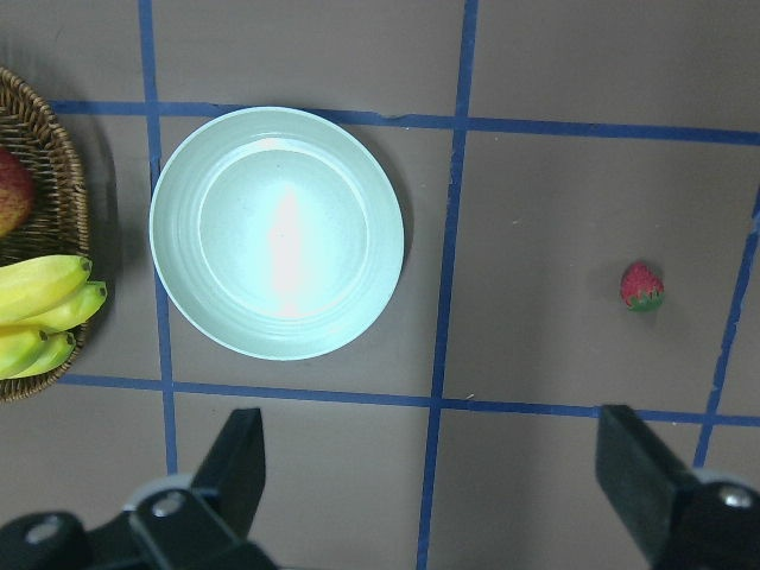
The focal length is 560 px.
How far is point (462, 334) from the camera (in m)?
0.473
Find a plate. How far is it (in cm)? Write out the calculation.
Position in the image: (276, 222)
Edge pixels: (150, 233), (403, 233)
Span in pixels = 403 - 150 = 253 px
Actual span ≈ 19.7 cm
Depth = focal length × actual span / span in pixels = 560 × 19.7 / 253 = 43.6 cm
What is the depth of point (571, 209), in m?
0.440
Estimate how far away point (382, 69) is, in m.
0.417
